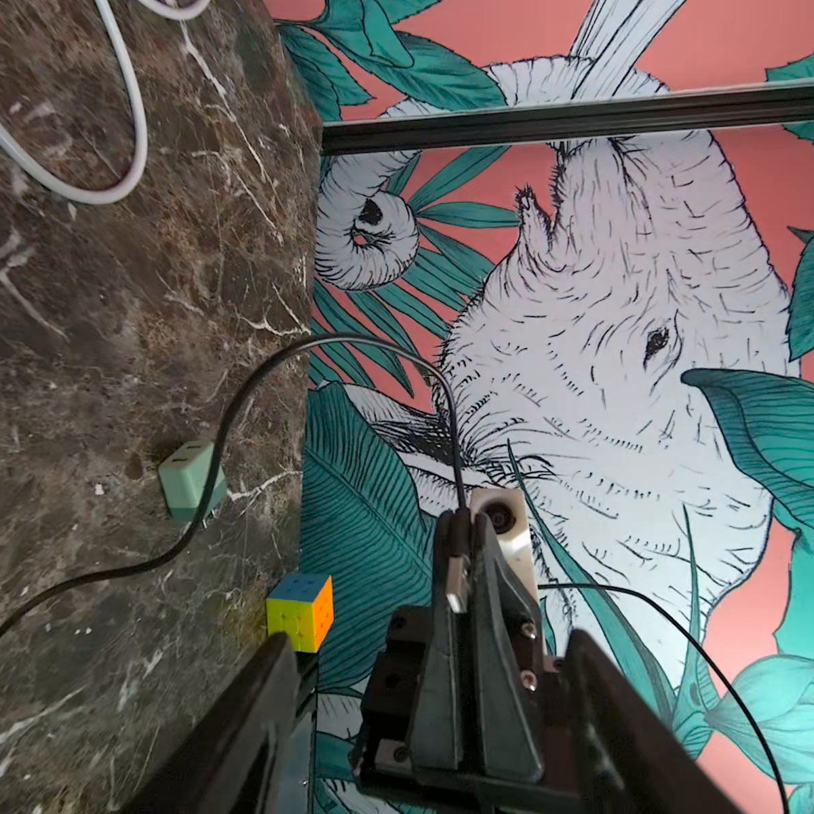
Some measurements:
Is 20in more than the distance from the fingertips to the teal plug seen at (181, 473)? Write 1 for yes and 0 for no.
1

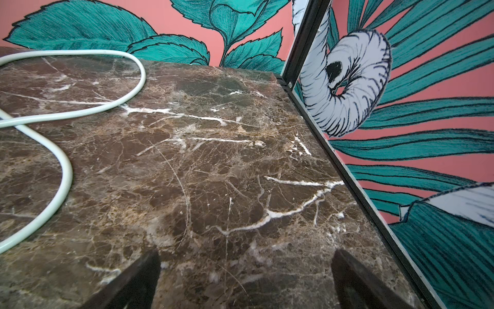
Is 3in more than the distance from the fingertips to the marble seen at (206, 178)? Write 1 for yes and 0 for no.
0

